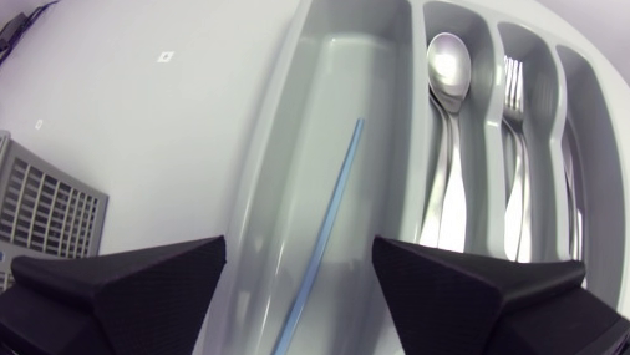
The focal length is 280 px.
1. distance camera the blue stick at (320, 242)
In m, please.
0.178 m
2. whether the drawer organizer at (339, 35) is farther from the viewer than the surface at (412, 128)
Yes
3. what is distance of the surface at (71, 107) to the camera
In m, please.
0.249 m
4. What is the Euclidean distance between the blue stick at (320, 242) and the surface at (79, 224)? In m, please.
0.186 m
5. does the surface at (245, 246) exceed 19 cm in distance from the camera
No
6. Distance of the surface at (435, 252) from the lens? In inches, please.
2.9 in
